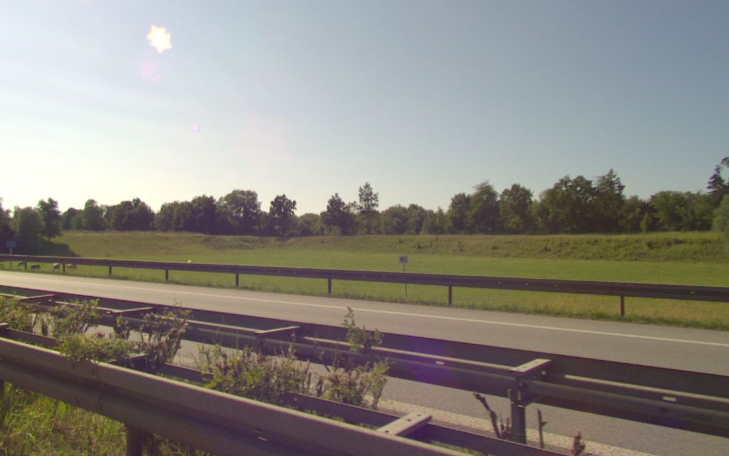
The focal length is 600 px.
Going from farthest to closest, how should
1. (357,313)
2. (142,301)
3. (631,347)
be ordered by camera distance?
(142,301)
(357,313)
(631,347)

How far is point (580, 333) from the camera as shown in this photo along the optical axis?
11264 mm

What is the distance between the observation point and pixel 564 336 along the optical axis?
1057 cm

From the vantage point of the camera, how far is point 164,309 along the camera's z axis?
13103 millimetres

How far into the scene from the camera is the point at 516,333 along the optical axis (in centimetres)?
1093

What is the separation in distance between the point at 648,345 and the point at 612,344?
1.65 feet

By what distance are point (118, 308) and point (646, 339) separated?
10.2 m

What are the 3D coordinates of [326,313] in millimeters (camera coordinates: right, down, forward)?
(-846, 1823, 13159)

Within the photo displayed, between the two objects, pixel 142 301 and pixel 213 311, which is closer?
pixel 213 311

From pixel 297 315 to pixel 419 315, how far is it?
2.69 m

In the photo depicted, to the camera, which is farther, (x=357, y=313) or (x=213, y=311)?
(x=357, y=313)

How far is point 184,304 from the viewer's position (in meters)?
14.3

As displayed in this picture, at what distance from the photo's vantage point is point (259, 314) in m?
12.6

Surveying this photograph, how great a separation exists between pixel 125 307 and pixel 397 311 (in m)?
6.28

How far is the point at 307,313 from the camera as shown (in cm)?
1324

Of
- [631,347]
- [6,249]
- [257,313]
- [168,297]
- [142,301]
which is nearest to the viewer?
[631,347]

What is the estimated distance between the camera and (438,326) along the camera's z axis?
11.6m

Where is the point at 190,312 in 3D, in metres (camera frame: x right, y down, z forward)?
(-3.75, 1.77, 12.53)

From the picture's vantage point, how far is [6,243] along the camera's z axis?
32.0 metres

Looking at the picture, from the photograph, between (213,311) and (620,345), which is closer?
(620,345)

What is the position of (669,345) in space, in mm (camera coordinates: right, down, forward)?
(4534, 1727, 9956)

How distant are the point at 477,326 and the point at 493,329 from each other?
65 centimetres

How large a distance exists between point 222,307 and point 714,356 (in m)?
9.34
